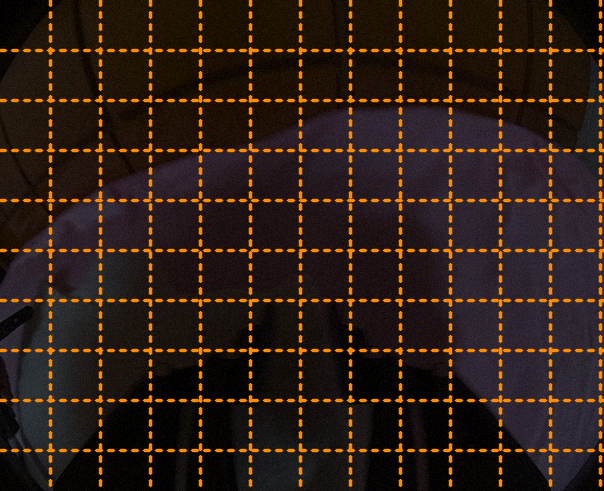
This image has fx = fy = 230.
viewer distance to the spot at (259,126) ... 292mm
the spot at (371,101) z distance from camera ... 268mm
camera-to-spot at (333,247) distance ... 209mm
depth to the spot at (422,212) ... 217mm
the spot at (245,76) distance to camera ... 228mm
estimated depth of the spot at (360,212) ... 222mm
